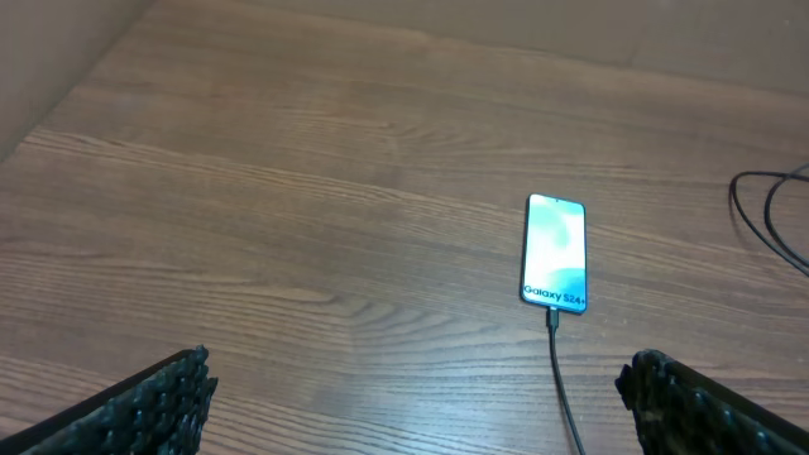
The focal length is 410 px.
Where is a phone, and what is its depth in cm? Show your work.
Location: (554, 254)
Edge pixels: (523, 251), (585, 255)
Size in the image = √((585 - 523)² + (255 - 251)²) = 62 px
Physical size ≈ 7.7 cm
Depth = focal length × physical size / size in the image = 410 × 7.7 / 62 = 50.9 cm
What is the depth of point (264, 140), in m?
0.569
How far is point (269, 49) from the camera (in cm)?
67.9
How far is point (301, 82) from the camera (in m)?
0.641
